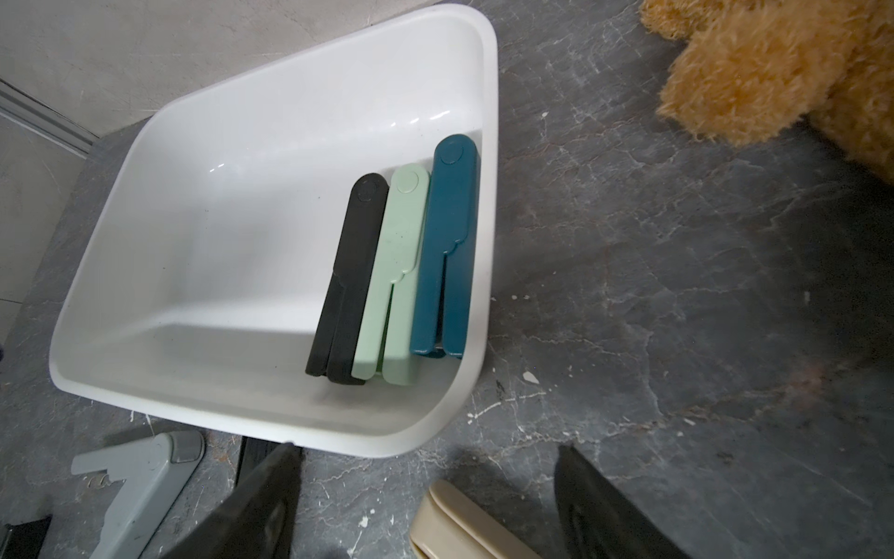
Whether the brown teddy bear is to the gripper's right. -> yes
If the hand keeps moving straight where it points, how far until the fingertips are level with the brown teddy bear, in inches? -> 3.4 inches
